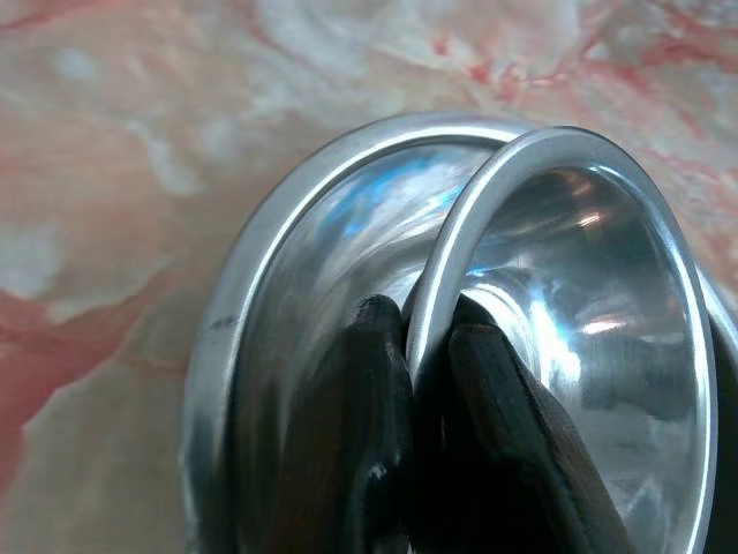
Relative to the wider bowl located at (266, 300), the shiny steel bowl located at (600, 300) is further back by 3 centimeters.
The camera's distance to the surface at (501, 184) comes out to 9 centimeters.
For the surface at (638, 291) versus the surface at (20, 507), the deeper object is the surface at (638, 291).
Along the camera's viewing axis, the surface at (215, 179) is 15 centimeters out.
A string stretched from the surface at (20, 507) to the shiny steel bowl located at (600, 300) would measure 15 centimeters.
Comparing how far the surface at (614, 134) and the surface at (573, 380) are from the camera, the nearer is the surface at (573, 380).
Along the camera's viewing axis, the surface at (281, 231) is 11 centimeters out.
